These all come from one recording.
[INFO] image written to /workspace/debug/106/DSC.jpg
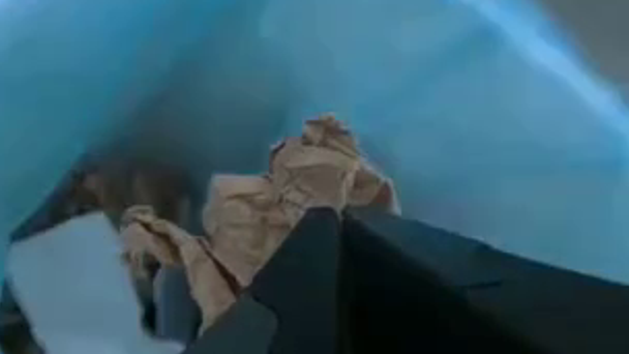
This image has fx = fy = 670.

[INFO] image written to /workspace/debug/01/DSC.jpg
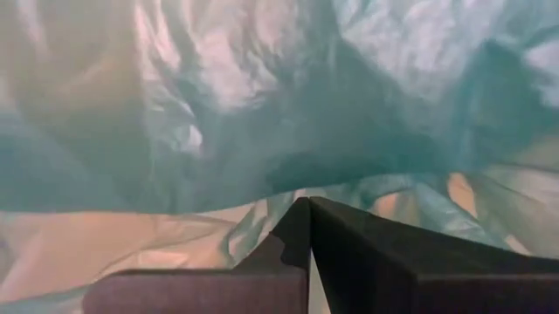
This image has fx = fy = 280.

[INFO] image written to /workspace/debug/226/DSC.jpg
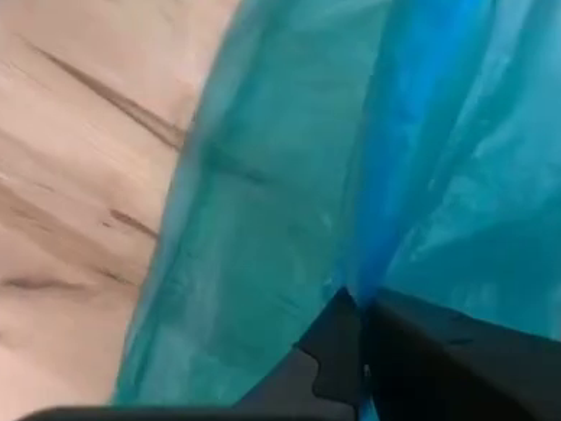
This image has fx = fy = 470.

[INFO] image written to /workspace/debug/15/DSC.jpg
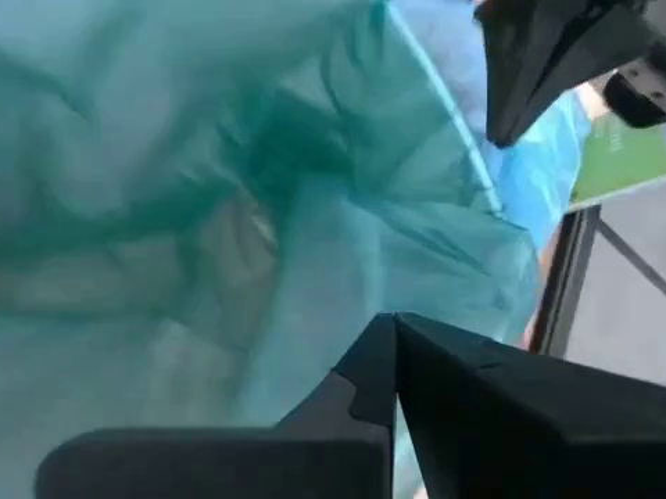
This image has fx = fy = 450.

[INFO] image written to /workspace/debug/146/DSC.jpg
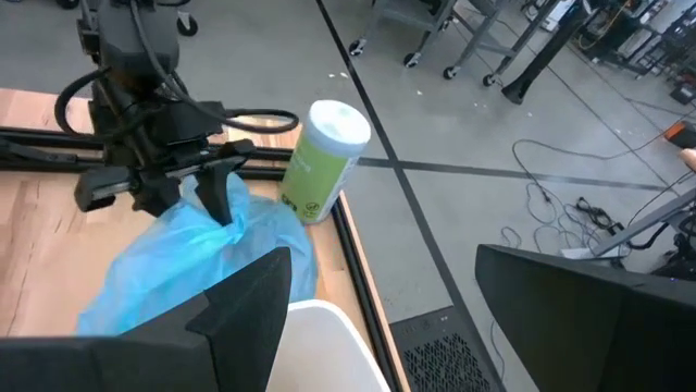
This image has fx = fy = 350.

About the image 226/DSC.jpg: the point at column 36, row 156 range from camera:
7.4 inches
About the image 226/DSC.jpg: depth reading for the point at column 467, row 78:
8.1 inches
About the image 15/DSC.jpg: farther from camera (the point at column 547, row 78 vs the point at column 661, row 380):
the point at column 661, row 380
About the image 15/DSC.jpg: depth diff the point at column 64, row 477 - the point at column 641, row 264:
-81.7 inches
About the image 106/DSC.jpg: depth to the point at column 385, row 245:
3.2 inches
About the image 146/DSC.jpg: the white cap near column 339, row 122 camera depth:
21.7 inches
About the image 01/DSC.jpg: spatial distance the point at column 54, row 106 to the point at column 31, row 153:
1.9 inches
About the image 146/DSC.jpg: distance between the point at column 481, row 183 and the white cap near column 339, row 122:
81.7 inches
